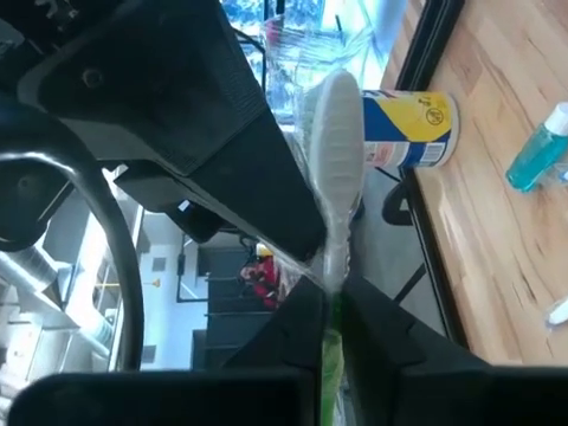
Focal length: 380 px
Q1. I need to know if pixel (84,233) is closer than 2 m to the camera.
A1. nope

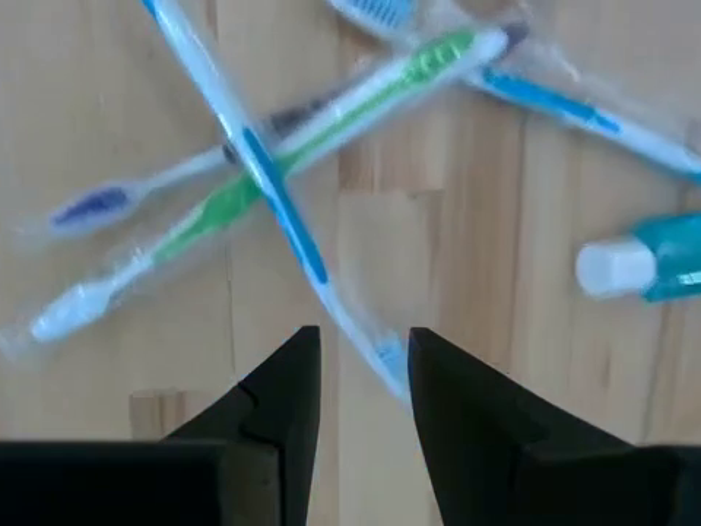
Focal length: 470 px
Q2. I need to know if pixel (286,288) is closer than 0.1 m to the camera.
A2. nope

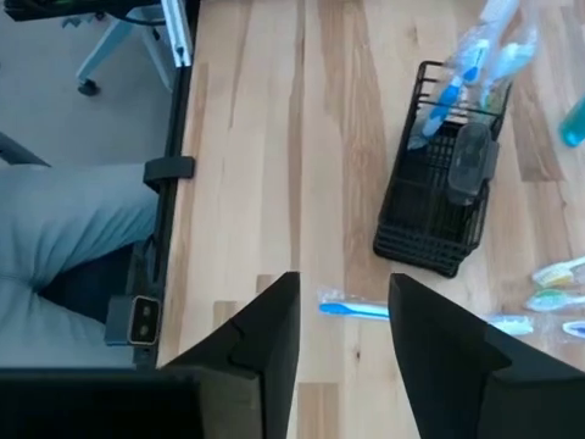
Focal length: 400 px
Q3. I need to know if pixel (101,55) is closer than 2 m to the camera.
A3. yep

